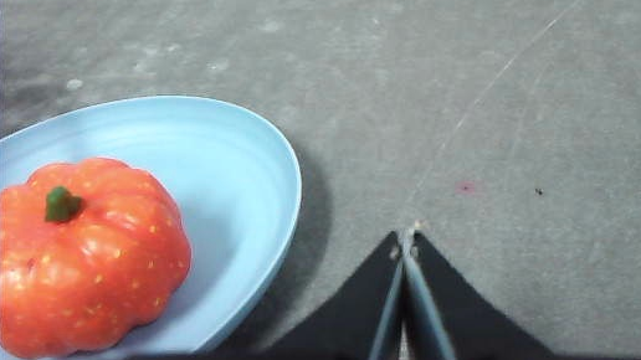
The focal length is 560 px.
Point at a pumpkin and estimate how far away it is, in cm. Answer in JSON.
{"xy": [87, 253], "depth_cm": 20.0}
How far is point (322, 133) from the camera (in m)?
0.334
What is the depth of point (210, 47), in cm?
42.7
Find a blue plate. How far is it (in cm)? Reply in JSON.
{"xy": [246, 175], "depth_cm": 30.0}
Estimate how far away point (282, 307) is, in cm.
24.2
